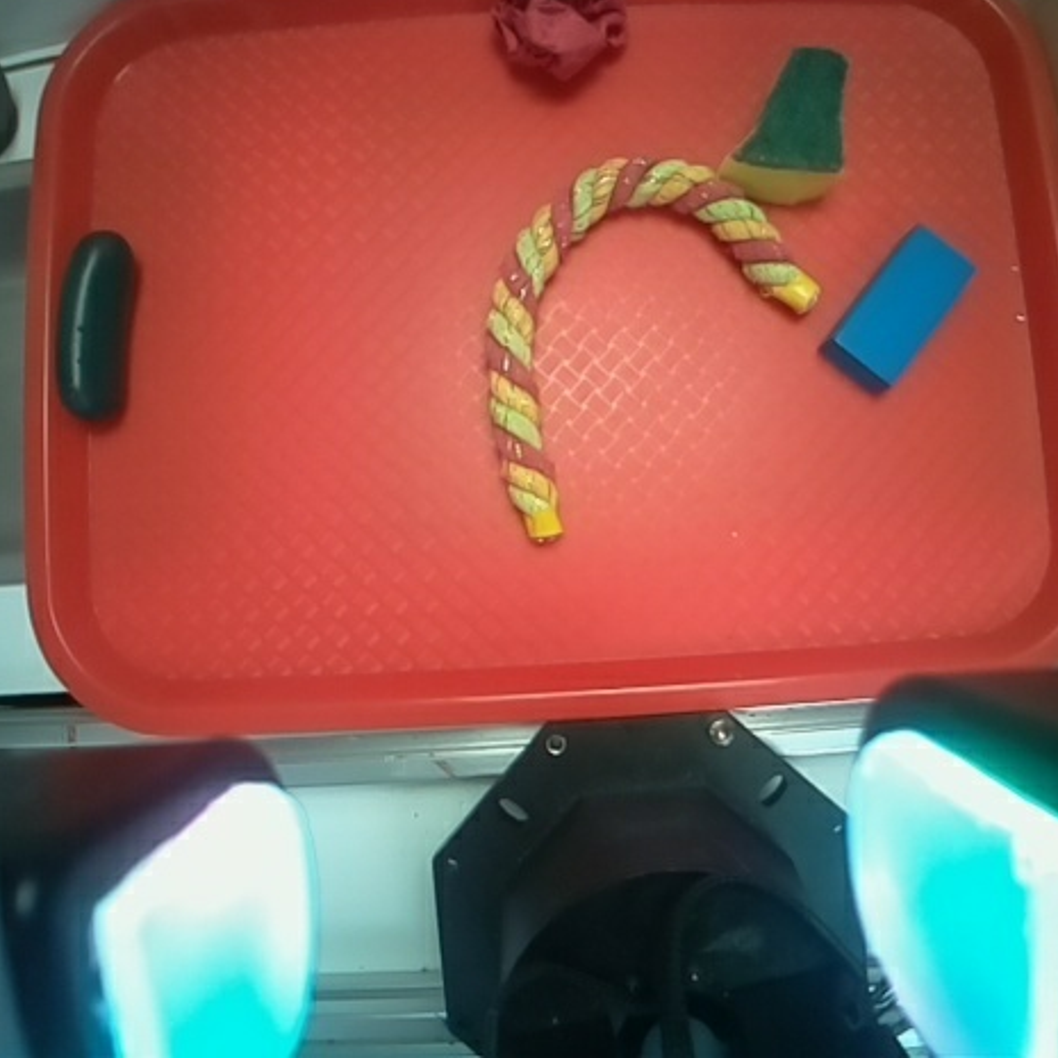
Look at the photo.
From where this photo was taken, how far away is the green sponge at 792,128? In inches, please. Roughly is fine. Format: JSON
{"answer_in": 11}
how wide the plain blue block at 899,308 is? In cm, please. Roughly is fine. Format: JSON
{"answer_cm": 3}
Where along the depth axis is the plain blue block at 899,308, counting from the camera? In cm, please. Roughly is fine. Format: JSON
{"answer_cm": 28}
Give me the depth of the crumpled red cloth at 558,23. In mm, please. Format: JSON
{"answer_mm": 268}
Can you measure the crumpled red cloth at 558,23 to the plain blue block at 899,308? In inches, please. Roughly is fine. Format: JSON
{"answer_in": 7}
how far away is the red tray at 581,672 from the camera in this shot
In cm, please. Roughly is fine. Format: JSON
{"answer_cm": 28}
